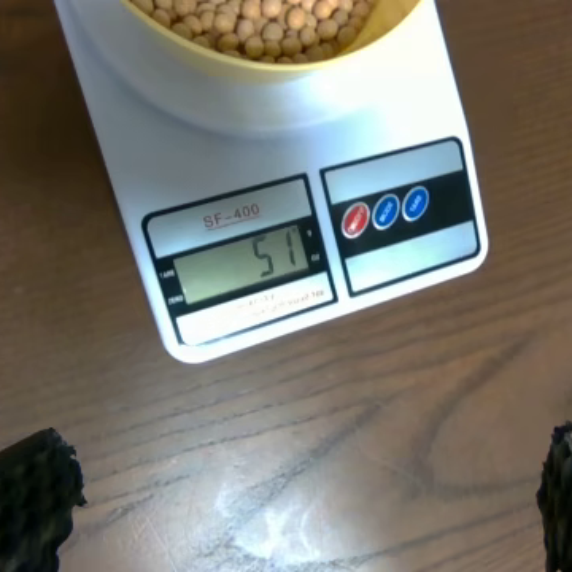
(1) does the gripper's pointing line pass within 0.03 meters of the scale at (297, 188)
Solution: yes
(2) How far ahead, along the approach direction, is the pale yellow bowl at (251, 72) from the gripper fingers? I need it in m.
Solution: 0.090
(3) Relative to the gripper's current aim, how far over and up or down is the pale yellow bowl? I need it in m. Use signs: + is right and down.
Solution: (-0.018, -0.062)
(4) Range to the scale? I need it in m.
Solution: 0.209
